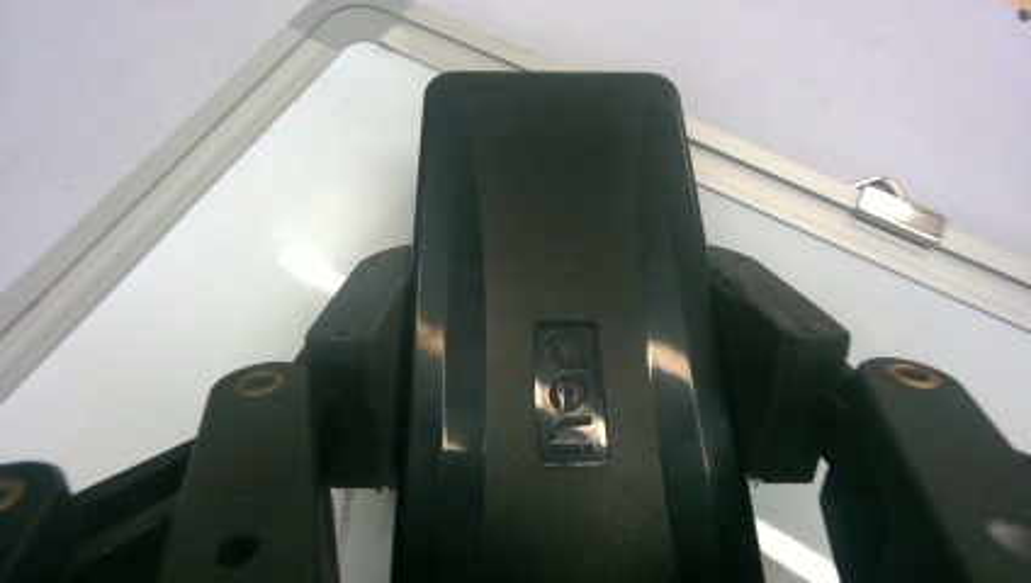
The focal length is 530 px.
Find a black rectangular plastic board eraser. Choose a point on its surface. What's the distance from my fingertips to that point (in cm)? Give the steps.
Where the fingertips would meet: pixel (556, 322), depth ≈ 11.2 cm
Black rectangular plastic board eraser: pixel (575, 482), depth ≈ 7.0 cm
Forward = object depth − fingertip depth = 7.0 − 11.2 = -4.2 cm
Right of the fingertips ≈ -0.1 cm
Down from the fingertips ≈ 1.9 cm
Total distance = √(forward² + right² + down²) = √((-4.2)² + (-0.1)² + 1.9²) = 4.6 cm
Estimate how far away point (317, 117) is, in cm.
13.6
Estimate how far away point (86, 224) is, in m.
0.12
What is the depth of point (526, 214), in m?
0.09
